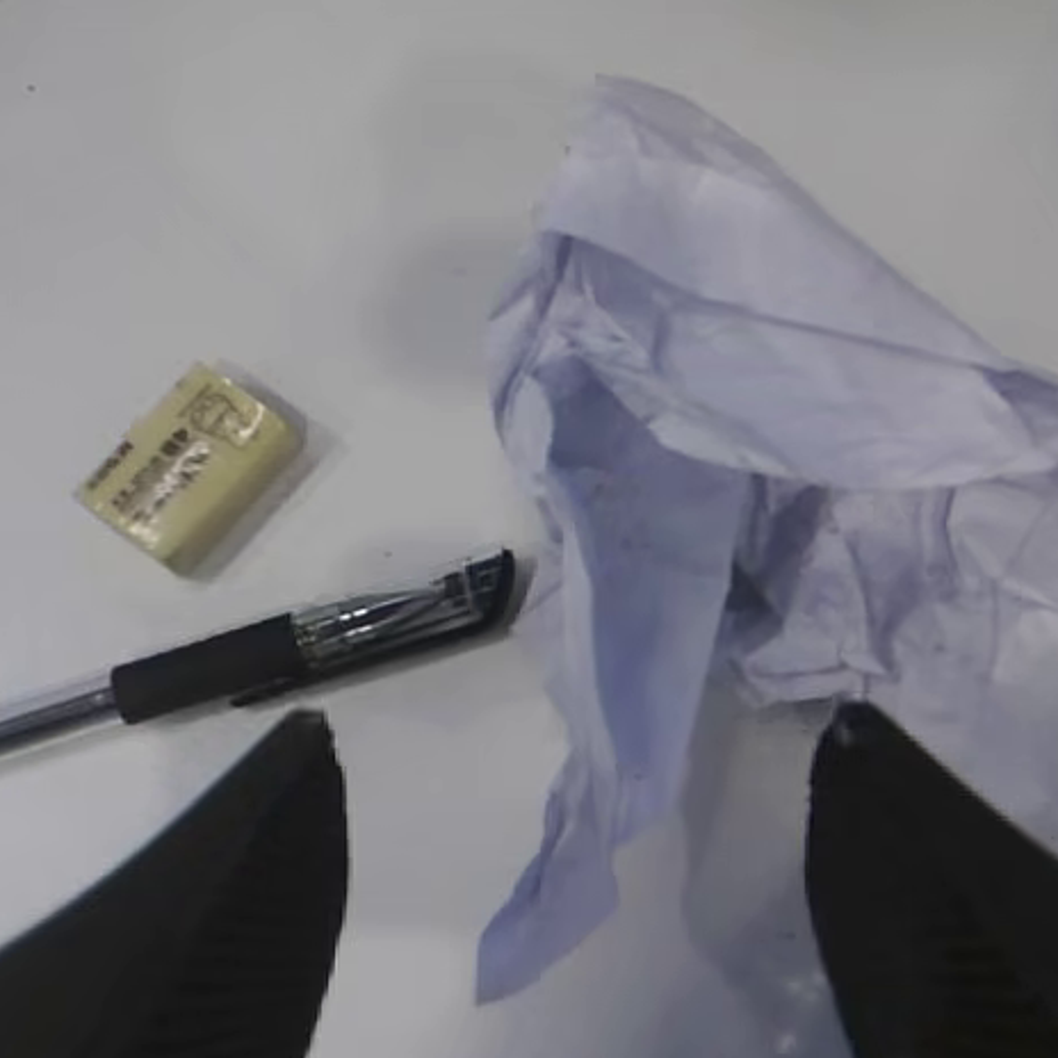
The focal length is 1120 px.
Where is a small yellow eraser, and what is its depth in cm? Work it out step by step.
Pixel: (190, 468)
Edges: (127, 537), (254, 396)
Span in the image = √((254 − 127)² + (537 − 396)²) = 190 px
Real span ≈ 3.2 cm
Distance = focal length × real span / span in the image = 1120 × 3.2 / 190 = 18.9 cm
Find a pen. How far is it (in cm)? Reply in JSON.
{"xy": [254, 662], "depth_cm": 18.4}
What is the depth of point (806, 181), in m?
0.227
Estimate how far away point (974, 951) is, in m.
0.077
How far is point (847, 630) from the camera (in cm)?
18.1
